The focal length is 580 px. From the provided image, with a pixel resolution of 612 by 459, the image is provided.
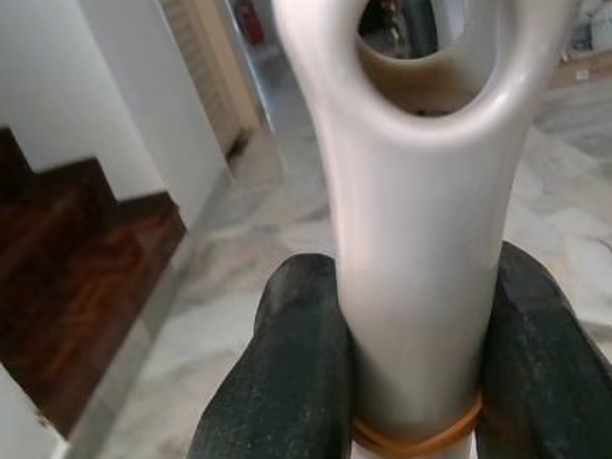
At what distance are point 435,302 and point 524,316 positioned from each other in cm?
1.4

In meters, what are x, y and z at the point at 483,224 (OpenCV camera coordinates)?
(0.020, -0.001, 0.064)

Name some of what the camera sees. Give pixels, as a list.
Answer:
- orange rubber band [407, 448]

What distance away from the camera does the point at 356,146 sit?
6.0 centimetres

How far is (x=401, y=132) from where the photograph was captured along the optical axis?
0.06 metres

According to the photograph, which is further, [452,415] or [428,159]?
[452,415]

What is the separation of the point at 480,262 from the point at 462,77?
0.074 feet

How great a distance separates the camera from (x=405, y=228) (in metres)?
0.06

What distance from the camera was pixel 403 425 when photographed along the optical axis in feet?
0.26

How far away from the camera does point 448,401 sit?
3.07 inches

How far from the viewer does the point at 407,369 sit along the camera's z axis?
0.07 metres

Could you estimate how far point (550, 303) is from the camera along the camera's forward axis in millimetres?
75

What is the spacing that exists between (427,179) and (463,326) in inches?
0.87

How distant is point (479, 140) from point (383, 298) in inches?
0.88

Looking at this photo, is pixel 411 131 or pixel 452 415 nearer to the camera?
pixel 411 131

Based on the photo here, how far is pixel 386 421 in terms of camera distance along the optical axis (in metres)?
0.08

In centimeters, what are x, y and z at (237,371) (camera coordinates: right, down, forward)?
(-0.8, 1.7, 7.1)
